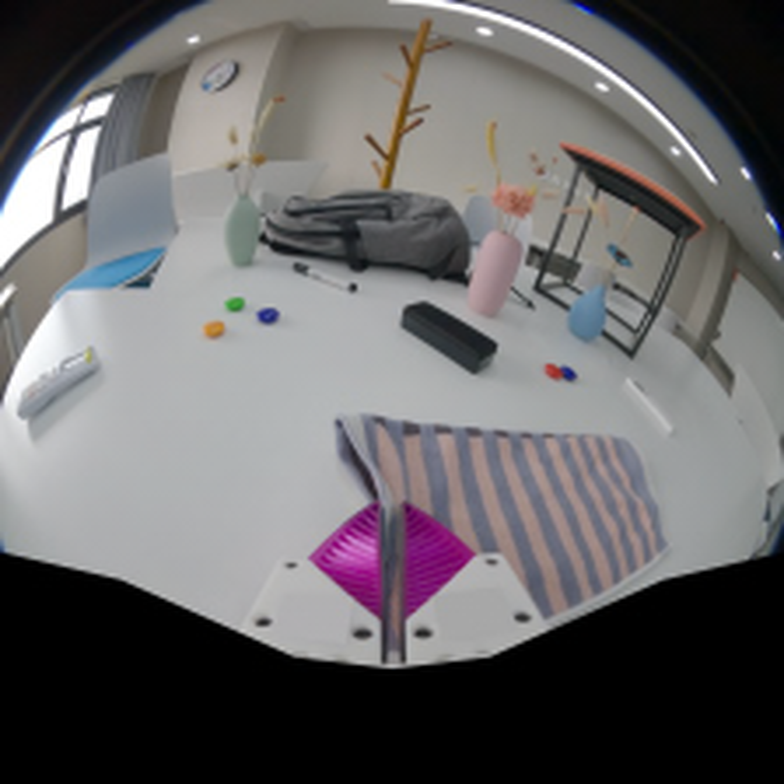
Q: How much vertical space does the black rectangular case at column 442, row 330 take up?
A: ~1.3 inches
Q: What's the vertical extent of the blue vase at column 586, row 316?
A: ~4.3 inches
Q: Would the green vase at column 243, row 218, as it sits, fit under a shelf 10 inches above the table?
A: Yes
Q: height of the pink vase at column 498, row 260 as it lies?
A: ~5.3 inches
